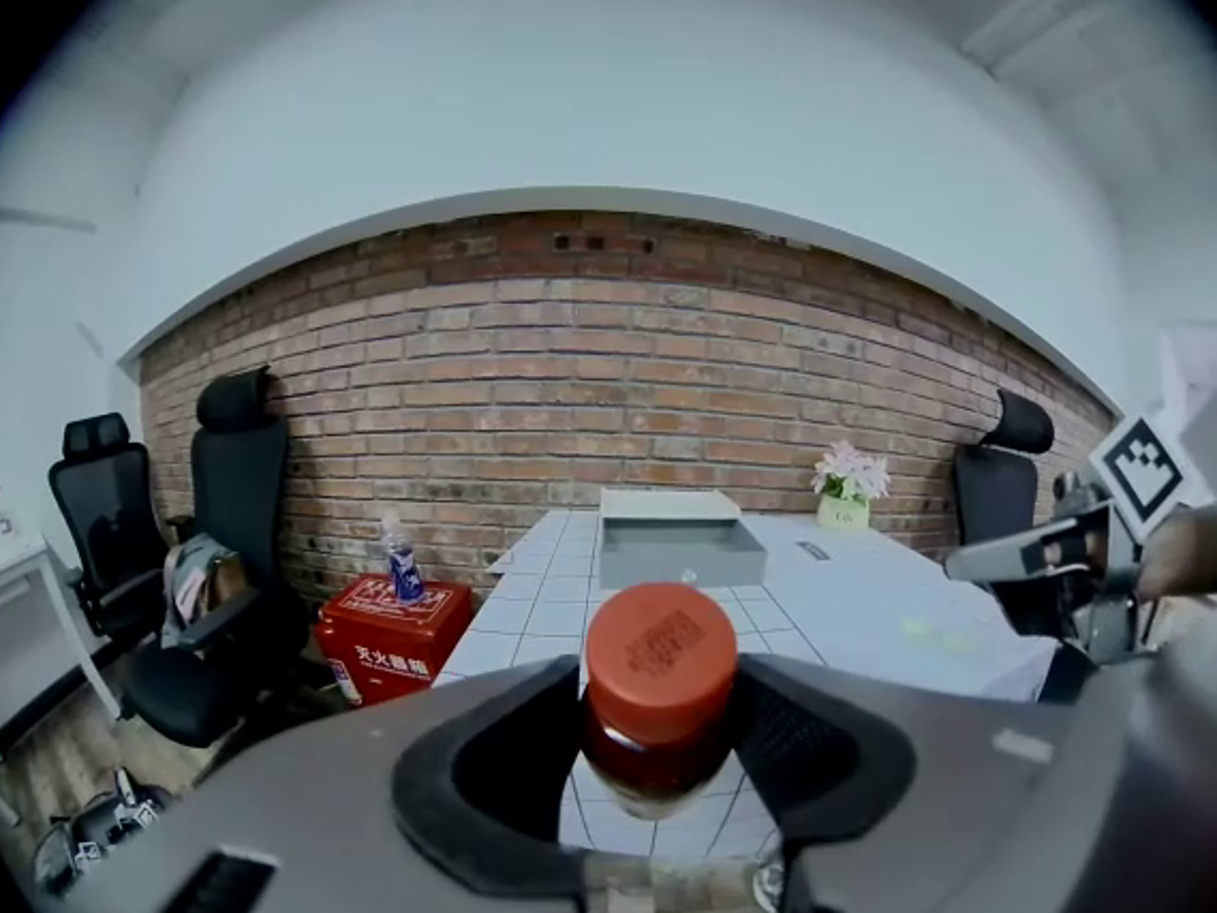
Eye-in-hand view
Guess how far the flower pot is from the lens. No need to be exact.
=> 68 centimeters
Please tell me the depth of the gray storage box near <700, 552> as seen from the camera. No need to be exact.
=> 56 centimeters
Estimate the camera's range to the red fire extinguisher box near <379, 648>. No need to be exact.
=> 62 centimeters
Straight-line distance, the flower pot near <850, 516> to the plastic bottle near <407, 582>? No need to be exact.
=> 106 centimeters
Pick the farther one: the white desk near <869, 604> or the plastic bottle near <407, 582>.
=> The plastic bottle
